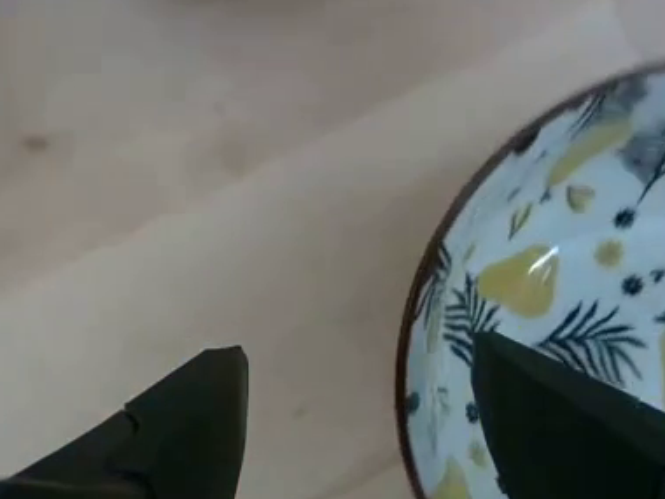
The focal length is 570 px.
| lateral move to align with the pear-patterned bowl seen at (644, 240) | 3.2 in right. |
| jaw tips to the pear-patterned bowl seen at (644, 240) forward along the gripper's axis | 1.8 in. |
